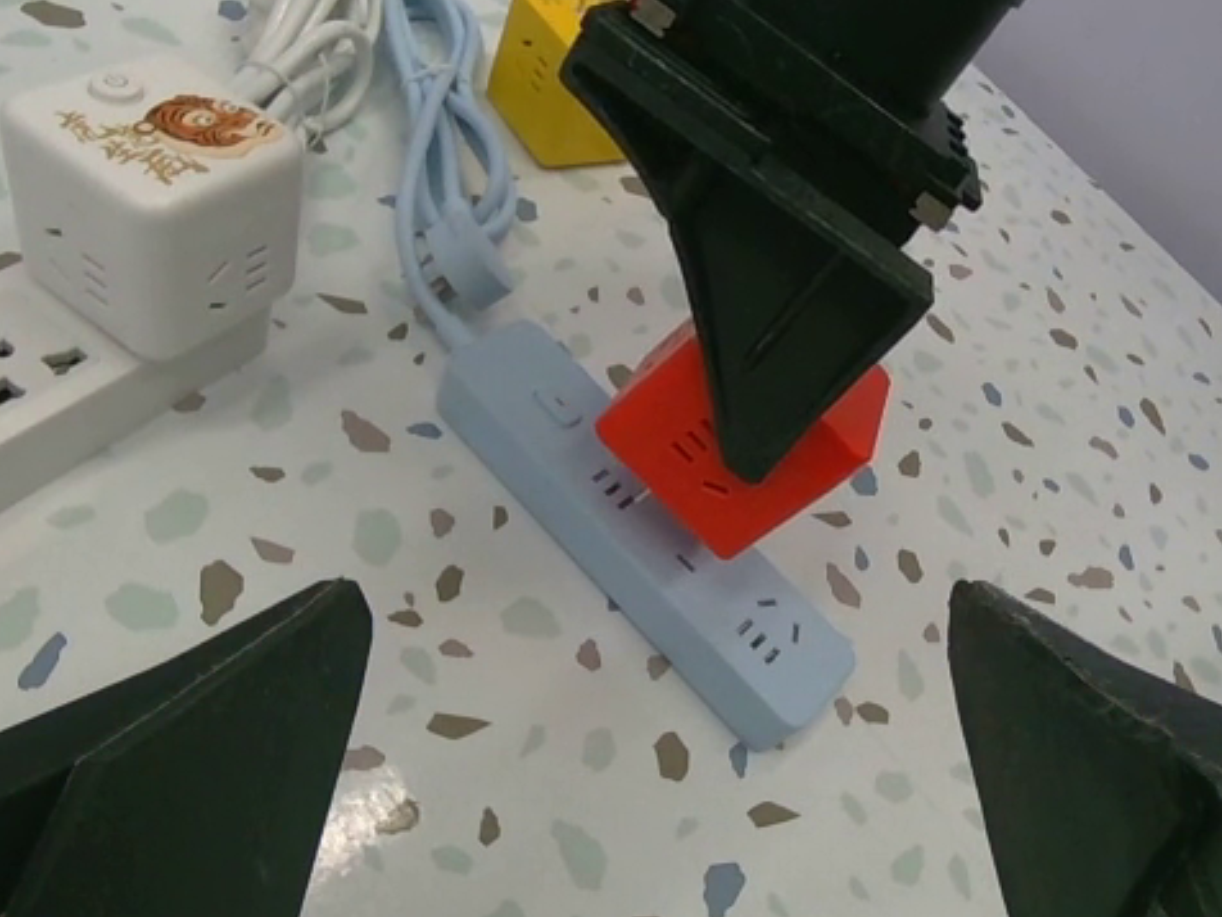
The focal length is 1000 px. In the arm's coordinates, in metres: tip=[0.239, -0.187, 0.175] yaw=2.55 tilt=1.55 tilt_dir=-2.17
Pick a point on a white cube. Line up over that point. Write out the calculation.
White cube: at (142, 196)
Spot straight below the gripper: (424, 904)
Offset right in the image ~ -0.113 m
Offset up in the image ~ 0.128 m
Image right, in the arm's axes = (cos(yaw), sin(yaw)) = (cos(2.55), sin(2.55)) = (-0.830, 0.558)
Image up, in the arm's axes = (-sin(yaw), cos(yaw)) = (-0.558, -0.830)
Move = offset right * image right + offset up * image up = -0.113 * (-0.830, 0.558) + 0.128 * (-0.558, -0.830) = (0.022, -0.169) m
Goal = tip + move = (0.239, -0.187) + (0.022, -0.169) = (0.261, -0.356) m
Distance to move = sqrt(0.022**2 + (-0.169)**2) = 0.170 m
Lined up already (within 0.02 m)? 0.170 >= 0.02, so no
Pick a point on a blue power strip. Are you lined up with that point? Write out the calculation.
Blue power strip: at (732, 633)
Spot straight below the gripper: (424, 904)
Offset right in the image ~ 0.080 m
Offset up in the image ~ 0.085 m
Image right, in the arm's axes = (cos(yaw), sin(yaw)) = (cos(2.55), sin(2.55)) = (-0.830, 0.558)
Image up, in the arm's axes = (-sin(yaw), cos(yaw)) = (-0.558, -0.830)
Move = offset right * image right + offset up * image up = 0.080 * (-0.830, 0.558) + 0.085 * (-0.558, -0.830) = (-0.114, -0.026) m
Goal = tip + move = (0.239, -0.187) + (-0.114, -0.026) = (0.125, -0.213) m
Distance to move = sqrt((-0.114)**2 + (-0.026)**2) = 0.117 m
Lined up (within 0.02 m)? 0.117 >= 0.02, so no
